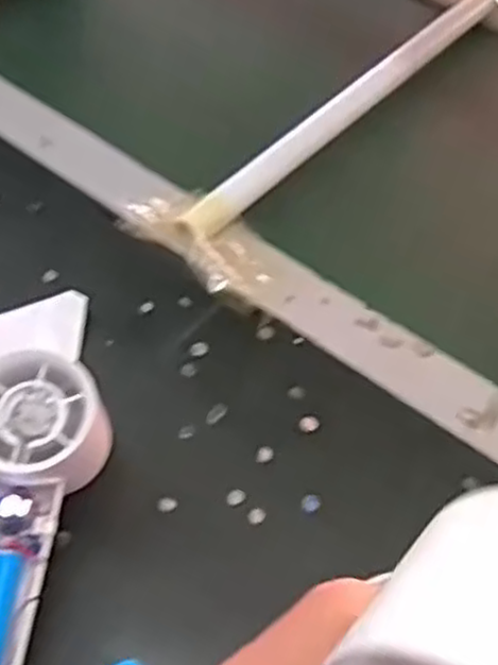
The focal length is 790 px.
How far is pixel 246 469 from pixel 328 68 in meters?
0.424

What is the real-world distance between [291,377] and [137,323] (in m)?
0.092

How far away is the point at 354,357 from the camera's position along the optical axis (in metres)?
0.426

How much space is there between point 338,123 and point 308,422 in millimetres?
215

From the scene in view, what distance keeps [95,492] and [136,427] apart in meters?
0.038

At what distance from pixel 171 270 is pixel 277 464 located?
13.7cm

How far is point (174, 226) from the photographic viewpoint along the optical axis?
1.516 ft

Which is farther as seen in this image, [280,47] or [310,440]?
[280,47]

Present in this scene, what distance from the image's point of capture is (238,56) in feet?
2.222

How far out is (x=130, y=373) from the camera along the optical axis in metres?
0.422

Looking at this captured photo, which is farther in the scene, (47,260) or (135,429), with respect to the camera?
(47,260)

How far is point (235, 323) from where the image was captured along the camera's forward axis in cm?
44.2

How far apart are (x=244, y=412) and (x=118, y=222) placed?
15.2 centimetres

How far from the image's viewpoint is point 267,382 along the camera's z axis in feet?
1.378

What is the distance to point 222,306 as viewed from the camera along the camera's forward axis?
44.8cm

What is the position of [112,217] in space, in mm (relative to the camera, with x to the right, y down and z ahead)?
(-83, -70, 486)

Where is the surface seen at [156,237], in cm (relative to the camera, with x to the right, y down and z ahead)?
(-5.5, -5.6, 47.3)

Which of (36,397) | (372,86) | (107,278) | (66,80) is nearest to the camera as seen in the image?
(36,397)

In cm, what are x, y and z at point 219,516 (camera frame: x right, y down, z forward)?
(-1.4, 8.9, 38.1)

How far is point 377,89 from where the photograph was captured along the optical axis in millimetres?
543

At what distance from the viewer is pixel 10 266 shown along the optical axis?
463 millimetres

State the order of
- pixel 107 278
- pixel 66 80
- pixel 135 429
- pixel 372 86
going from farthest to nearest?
pixel 66 80
pixel 372 86
pixel 107 278
pixel 135 429

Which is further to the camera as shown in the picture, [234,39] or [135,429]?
[234,39]
